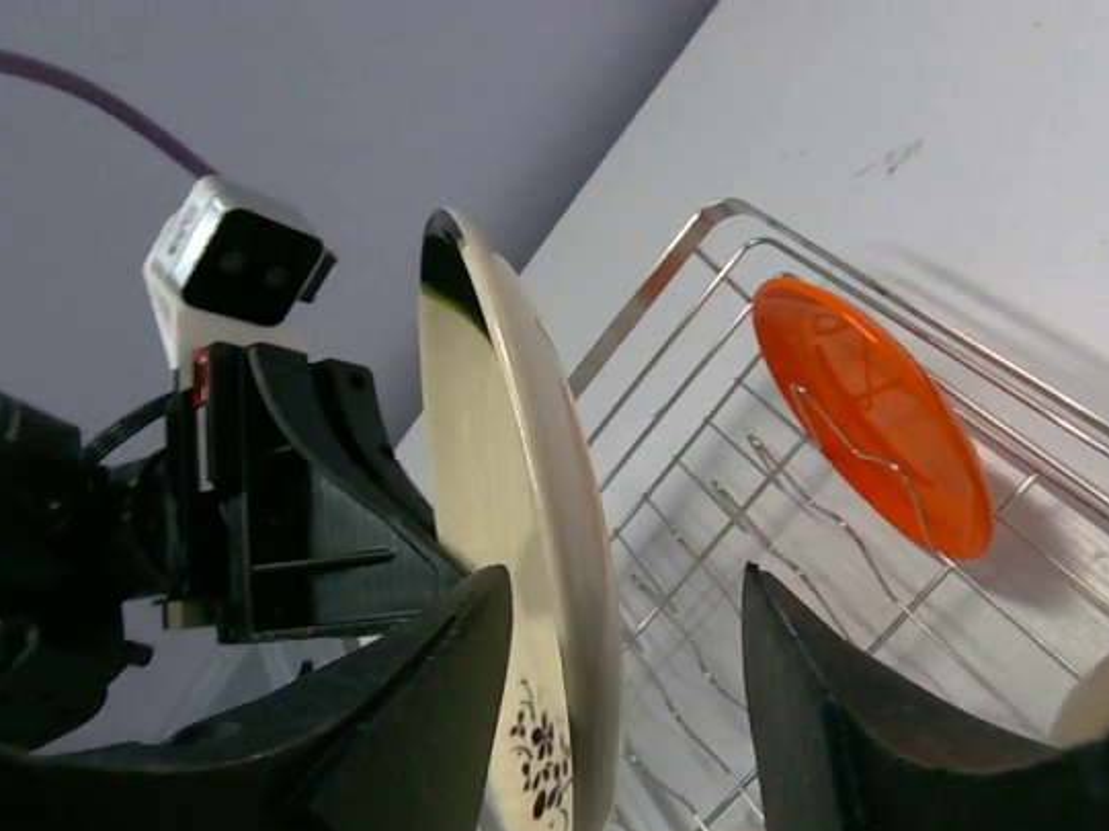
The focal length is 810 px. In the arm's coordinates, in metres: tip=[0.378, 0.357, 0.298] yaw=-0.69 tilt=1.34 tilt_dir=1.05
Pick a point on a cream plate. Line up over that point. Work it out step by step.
Cream plate: at (542, 528)
Spot straight below the gripper: (1014, 733)
Error right in the picture ≈ 0.010 m, ignoring height (the point only appears left of the landing spot because of the viewpoint)
Error up in the picture ≈ 0.000 m
Picture right, in the arm's axes = (cos(yaw), sin(yaw)) = (cos(-0.69), sin(-0.69)) = (0.771, -0.637)
Picture up, in the arm's axes = (-sin(yaw), cos(yaw)) = (0.637, 0.771)
Move = error right × picture right + error up × picture up = 0.010 × (0.771, -0.637) + 0.000 × (0.637, 0.771) = (0.008, -0.006) m
Goal = tip + move = (0.378, 0.357) + (0.008, -0.006) = (0.386, 0.351) m
Distance to move = √(0.008² + (-0.006)²) = 0.010 m
Lined up before moving (within 0.02 m)? 0.010 < 0.02, so yes
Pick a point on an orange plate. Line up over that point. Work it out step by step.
Orange plate: at (851, 384)
Spot straight below the gripper: (1014, 733)
Error right in the picture ≈ -0.015 m
Error up in the picture ≈ 0.129 m
Picture right, in the arm's axes = (cos(yaw), sin(yaw)) = (cos(-0.69), sin(-0.69)) = (0.771, -0.637)
Picture up, in the arm's axes = (-sin(yaw), cos(yaw)) = (0.637, 0.771)
Move = error right × picture right + error up × picture up = -0.015 × (0.771, -0.637) + 0.129 × (0.637, 0.771) = (0.071, 0.109) m
Goal = tip + move = (0.378, 0.357) + (0.071, 0.109) = (0.449, 0.466) m
Distance to move = √(0.071² + 0.109²) = 0.130 m
Lined up before moving (within 0.02 m)? 0.130 ≥ 0.02, so no
